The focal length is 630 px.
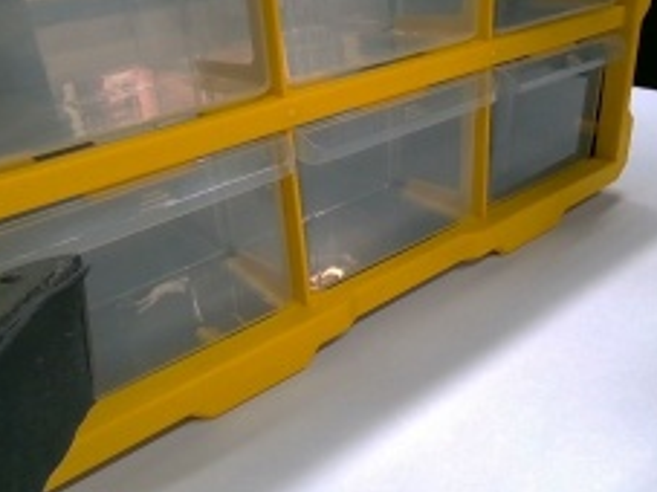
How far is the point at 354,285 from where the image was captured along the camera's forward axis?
0.297 meters

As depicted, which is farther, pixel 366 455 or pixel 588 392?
pixel 588 392

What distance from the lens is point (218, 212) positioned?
24.4 centimetres

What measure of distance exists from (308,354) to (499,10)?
0.189 meters

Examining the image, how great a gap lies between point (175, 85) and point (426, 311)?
168mm

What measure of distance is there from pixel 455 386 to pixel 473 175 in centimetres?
12.2

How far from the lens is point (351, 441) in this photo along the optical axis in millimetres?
243

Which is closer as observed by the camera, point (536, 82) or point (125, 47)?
point (125, 47)

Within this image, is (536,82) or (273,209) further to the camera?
(536,82)

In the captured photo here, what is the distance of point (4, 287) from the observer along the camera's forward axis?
8.1 centimetres

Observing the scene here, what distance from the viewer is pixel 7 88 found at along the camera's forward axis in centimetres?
18.0

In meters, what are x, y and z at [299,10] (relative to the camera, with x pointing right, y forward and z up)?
(-0.011, 0.238, 0.090)

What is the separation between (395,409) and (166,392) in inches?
3.61

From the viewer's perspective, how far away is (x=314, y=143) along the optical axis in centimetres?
24.9

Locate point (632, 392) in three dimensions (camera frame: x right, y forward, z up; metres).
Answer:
(0.123, 0.257, -0.059)

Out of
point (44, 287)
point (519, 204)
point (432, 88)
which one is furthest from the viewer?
point (519, 204)

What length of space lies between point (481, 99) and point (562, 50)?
0.071 m

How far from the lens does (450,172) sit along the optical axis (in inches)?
12.95

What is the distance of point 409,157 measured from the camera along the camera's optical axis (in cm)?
30.7

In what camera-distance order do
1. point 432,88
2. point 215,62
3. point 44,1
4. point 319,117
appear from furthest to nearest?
point 432,88
point 319,117
point 215,62
point 44,1

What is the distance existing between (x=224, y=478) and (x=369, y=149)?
153mm

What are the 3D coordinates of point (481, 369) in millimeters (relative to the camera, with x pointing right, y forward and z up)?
(67, 275, -54)

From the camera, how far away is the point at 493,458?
9.13 inches
